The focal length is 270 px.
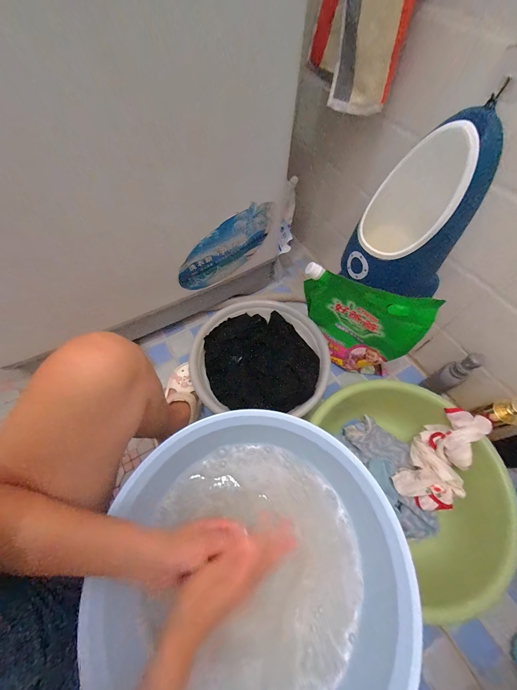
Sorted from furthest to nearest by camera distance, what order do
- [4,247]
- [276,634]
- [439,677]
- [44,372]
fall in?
1. [439,677]
2. [4,247]
3. [276,634]
4. [44,372]

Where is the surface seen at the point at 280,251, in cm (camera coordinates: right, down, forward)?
(6.9, -29.5, 85.3)

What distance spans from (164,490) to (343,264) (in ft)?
2.142

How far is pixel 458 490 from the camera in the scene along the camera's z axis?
1.871ft

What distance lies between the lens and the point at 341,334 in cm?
72.8

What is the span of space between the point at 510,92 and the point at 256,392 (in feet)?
2.424

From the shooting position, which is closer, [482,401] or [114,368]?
[114,368]

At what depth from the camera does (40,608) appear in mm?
302

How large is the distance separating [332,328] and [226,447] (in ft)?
1.391

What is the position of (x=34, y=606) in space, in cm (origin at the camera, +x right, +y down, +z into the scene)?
(-24.8, 29.1, 30.0)

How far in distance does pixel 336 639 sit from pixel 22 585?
38.8 centimetres

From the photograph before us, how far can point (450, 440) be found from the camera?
585 mm

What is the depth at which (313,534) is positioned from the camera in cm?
42.5

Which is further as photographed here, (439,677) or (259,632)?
(439,677)

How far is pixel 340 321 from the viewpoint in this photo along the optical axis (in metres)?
0.697

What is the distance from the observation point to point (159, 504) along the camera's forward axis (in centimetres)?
42.7

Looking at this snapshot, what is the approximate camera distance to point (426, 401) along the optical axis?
0.653m

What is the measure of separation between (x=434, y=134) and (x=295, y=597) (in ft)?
2.588

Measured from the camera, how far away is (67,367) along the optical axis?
30.8 cm

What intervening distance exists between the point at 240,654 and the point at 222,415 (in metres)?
0.302

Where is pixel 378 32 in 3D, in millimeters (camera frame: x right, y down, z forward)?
(205, -533, 461)

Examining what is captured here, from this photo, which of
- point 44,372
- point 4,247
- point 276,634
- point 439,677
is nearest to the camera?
point 44,372

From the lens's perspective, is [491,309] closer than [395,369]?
Yes
